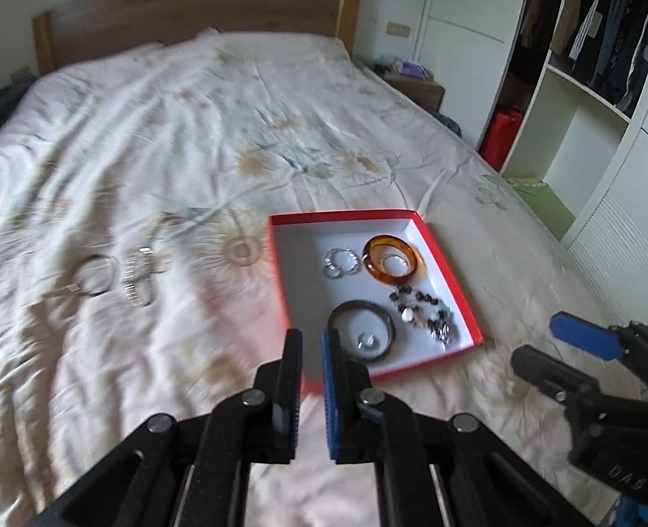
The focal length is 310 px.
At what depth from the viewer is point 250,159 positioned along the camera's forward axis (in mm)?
507

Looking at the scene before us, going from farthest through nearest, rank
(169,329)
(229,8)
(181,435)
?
(229,8) → (169,329) → (181,435)

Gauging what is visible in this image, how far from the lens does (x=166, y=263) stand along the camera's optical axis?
0.341 metres

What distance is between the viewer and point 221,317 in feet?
1.012

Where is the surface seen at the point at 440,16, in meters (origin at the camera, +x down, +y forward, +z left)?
(-1.504, 1.316, -0.738)

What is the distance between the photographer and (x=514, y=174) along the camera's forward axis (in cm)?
140.8

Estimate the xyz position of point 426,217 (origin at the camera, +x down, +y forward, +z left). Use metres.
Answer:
(-0.069, 0.446, -0.158)

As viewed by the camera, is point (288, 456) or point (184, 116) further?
point (184, 116)

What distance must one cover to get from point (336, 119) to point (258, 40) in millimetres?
772

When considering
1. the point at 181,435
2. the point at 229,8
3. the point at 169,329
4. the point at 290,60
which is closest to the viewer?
the point at 181,435

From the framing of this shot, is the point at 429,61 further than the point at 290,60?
Yes

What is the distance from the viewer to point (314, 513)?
0.200m

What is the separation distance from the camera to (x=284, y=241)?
0.381 metres

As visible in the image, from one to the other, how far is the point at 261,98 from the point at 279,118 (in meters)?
0.157

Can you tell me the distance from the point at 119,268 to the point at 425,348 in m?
0.388

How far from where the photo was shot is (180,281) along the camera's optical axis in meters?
0.324

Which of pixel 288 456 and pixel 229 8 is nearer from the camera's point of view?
pixel 288 456

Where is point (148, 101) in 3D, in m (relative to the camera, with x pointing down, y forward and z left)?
(-0.461, 0.675, 0.495)

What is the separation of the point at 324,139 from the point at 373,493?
592 millimetres

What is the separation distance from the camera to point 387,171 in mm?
529

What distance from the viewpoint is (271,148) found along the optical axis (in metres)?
0.544

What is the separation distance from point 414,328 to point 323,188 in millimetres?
259

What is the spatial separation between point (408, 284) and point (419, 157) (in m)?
0.338
